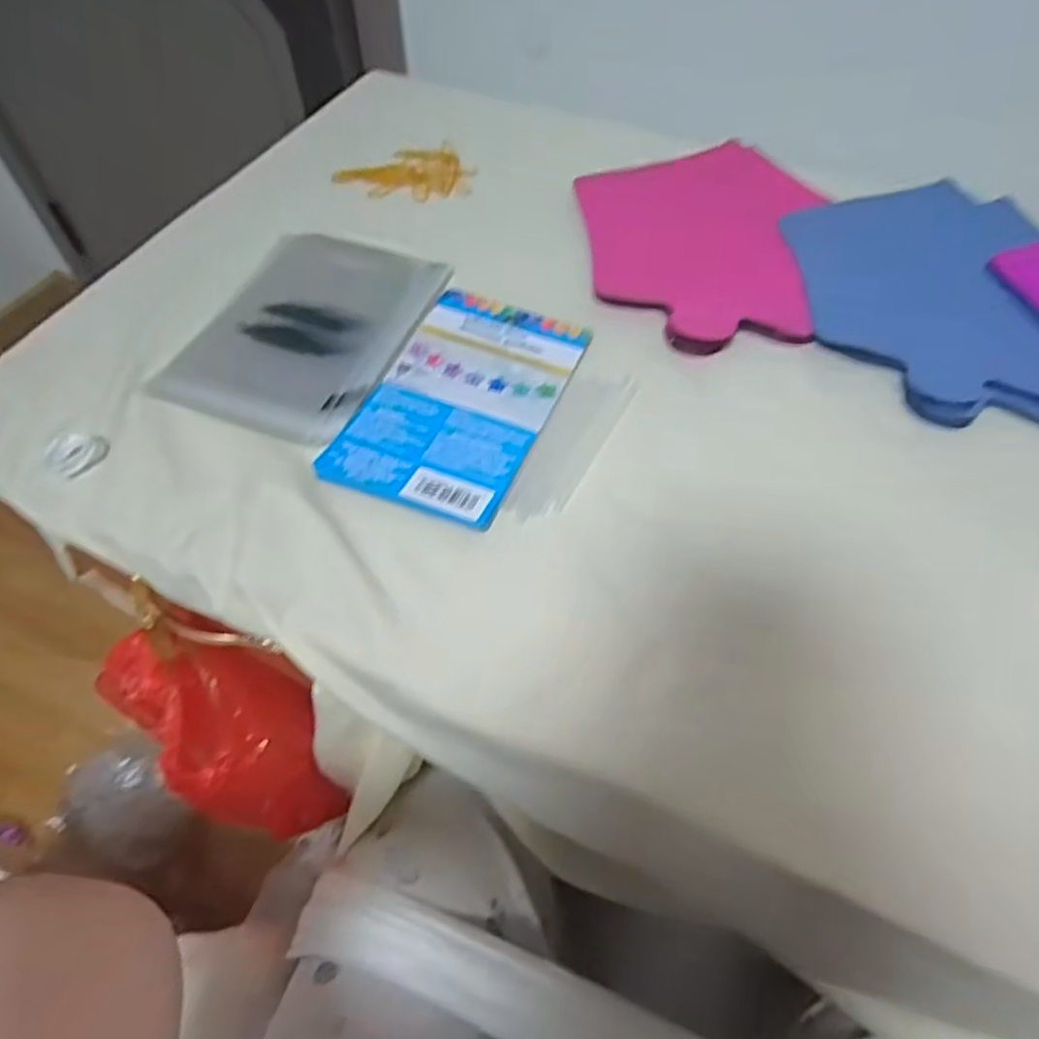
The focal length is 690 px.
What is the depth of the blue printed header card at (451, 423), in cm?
44.8
